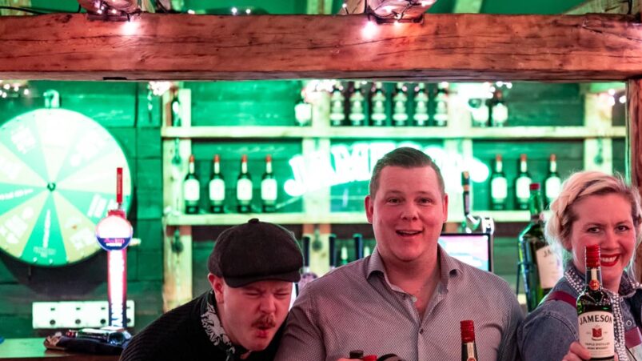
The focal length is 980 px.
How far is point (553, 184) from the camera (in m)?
5.064
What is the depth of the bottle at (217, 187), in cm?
491.0
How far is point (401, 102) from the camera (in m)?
5.019
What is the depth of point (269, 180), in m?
4.901
